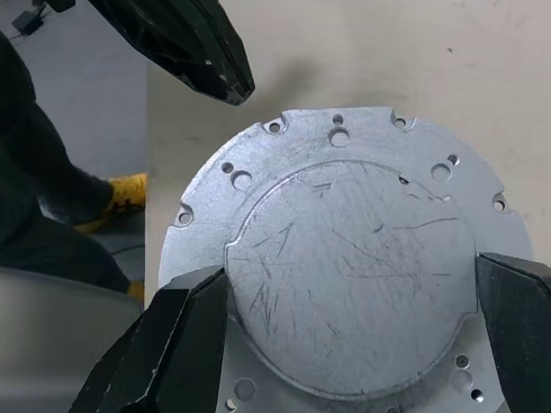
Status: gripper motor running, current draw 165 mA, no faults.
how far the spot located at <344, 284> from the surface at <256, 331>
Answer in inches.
0.9
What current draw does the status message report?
The status message reports a current draw of 165 mA.
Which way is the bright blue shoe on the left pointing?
The shoe is yellow, not blue; it points right.
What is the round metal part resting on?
The round metal part is resting on a beige tabletop.
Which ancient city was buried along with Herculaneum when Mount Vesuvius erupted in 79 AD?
Pompeii was buried along with Herculaneum in that eruption.
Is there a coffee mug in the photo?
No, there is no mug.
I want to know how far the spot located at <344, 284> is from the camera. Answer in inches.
3.8
